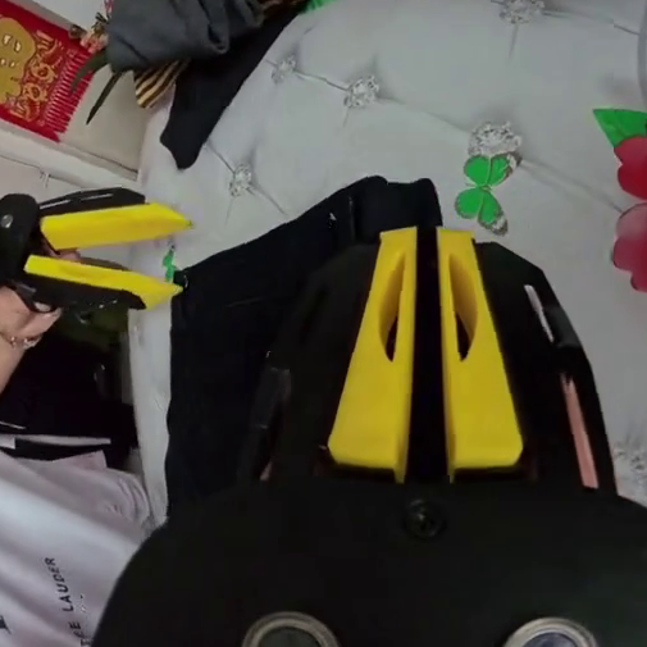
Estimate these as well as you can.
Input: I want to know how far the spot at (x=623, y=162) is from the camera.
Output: 0.129m.
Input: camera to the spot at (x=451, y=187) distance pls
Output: 0.194m.
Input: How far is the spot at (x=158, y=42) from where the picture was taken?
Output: 0.324m.
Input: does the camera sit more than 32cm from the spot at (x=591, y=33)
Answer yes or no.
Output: No.
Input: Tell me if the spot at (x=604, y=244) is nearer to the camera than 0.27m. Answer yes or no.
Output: Yes.
